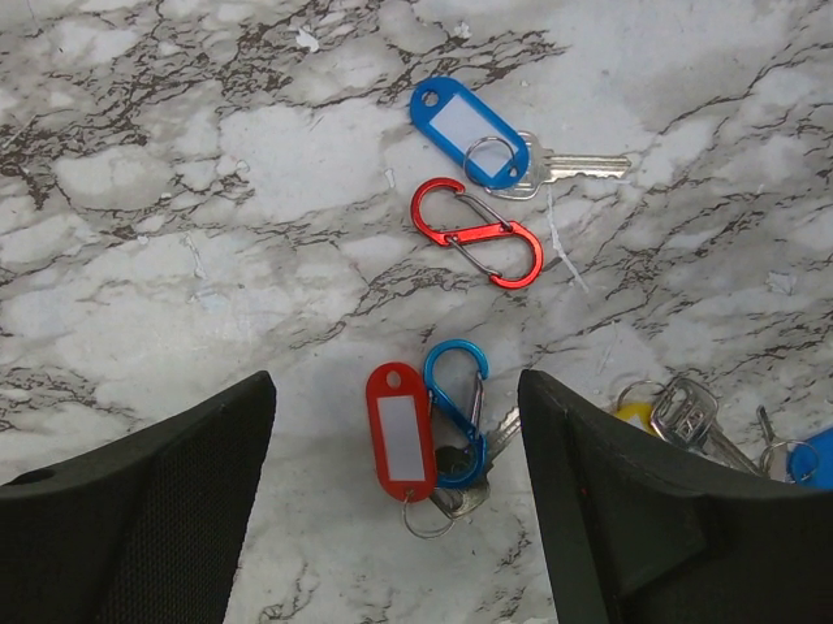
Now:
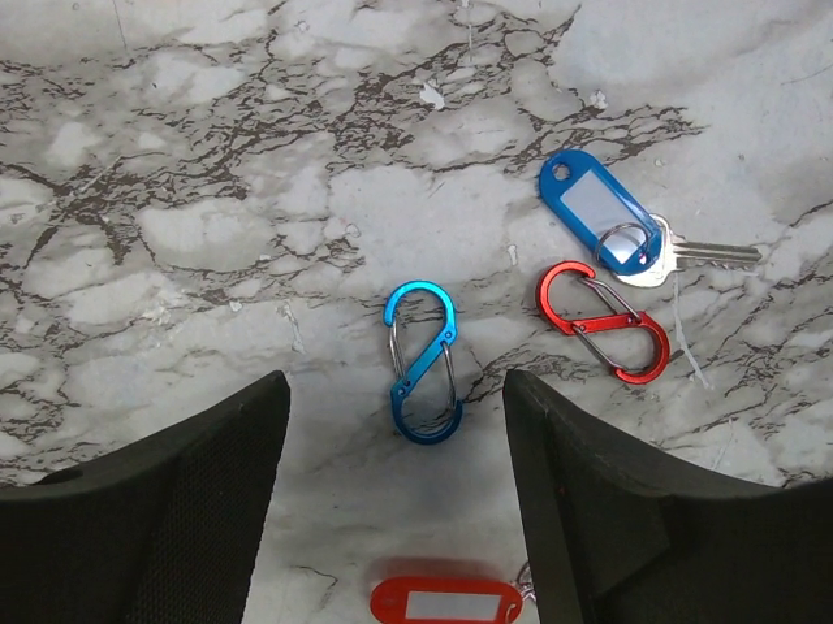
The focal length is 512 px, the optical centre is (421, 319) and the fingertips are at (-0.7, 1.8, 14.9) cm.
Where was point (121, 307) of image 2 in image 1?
[44, 246]
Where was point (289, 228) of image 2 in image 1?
[186, 167]
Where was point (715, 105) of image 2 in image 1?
[575, 26]
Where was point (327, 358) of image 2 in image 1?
[226, 281]
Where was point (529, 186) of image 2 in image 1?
[401, 114]
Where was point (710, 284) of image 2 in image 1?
[583, 193]
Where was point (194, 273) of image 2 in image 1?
[105, 213]
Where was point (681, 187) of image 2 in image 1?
[547, 105]
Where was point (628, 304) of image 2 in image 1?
[499, 215]
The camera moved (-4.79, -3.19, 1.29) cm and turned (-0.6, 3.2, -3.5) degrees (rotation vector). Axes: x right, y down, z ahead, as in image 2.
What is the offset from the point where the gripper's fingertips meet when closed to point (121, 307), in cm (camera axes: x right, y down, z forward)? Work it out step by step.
Match in image 1: (44, 246)
Lens distortion: small
Corrected for the turn = (44, 246) rotated by (0.6, -3.2, 3.5) degrees = (3, 212)
Shift in x = 3 - 121 = -118 px
Pixels from centre = 3 - 421 = -418 px
Depth = (focal length · move right - pixels from centre · move ahead) / shift = (512 · (-4.79) - (-418) · 1.29) / (-118) = (-2452.48 - (-539.22)) / (-118) = -1913.26 / (-118) = 16.2 cm
Right of the camera = (x - centre x) · depth / focal length = (121 - 421) · 16.2 / 512 = -9.5 cm
Down from the camera = (y - centre y) · depth / focal length = (307 - 319) · 16.2 / 512 = -0.4 cm
From the fingertips = (right, down, depth) - fingertips = (-9.5, -0.4, 16.2) - (-0.7, 1.8, 14.9) = (-8.8, -2.2, 1.3) cm
Would the fingertips close on that exact spot? no
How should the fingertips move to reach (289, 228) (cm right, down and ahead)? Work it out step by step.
Match in image 1: (186, 167)
Lens distortion: small
Corrected for the turn = (186, 167) rotated by (0.6, -3.2, 3.5) degrees = (160, 141)
Shift in x = 160 - 289 = -129 px
Pixels from centre = 160 - 421 = -261 px
Depth = (focal length · move right - pixels from centre · move ahead) / shift = (512 · (-4.79) - (-261) · 1.29) / (-129) = (-2452.48 - (-336.69)) / (-129) = -2115.79 / (-129) = 16.4 cm
Right of the camera = (x - centre x) · depth / focal length = (289 - 421) · 16.4 / 512 = -4.2 cm
Down from the camera = (y - centre y) · depth / focal length = (228 - 319) · 16.4 / 512 = -2.9 cm
From the fingertips = (right, down, depth) - fingertips = (-4.2, -2.9, 16.4) - (-0.7, 1.8, 14.9) = (-3.5, -4.7, 1.5) cm
Would the fingertips close on that exact spot? no
